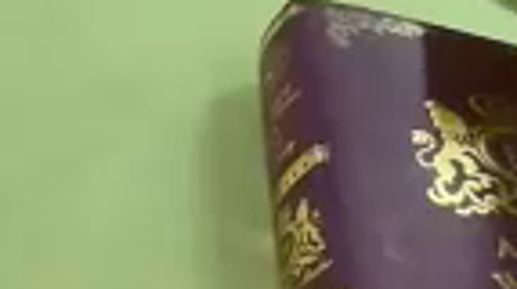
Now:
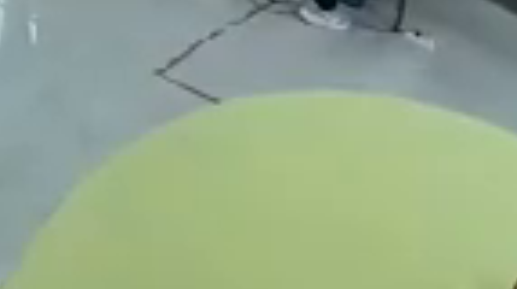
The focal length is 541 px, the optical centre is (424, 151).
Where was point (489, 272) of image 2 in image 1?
[239, 48]
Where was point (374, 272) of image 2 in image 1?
[60, 65]
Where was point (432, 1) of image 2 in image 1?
out of view
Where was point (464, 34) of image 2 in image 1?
out of view
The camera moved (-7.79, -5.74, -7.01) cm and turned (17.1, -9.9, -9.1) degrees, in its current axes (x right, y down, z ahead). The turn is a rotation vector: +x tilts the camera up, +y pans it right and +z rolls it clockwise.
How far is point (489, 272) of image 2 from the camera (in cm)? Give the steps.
In image 1: (239, 48)
Lens distortion: too large to triangulate
Depth ≈ 32.7 cm
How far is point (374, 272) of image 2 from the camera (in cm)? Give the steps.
In image 1: (60, 65)
Lens distortion: too large to triangulate
Depth ≈ 28.3 cm
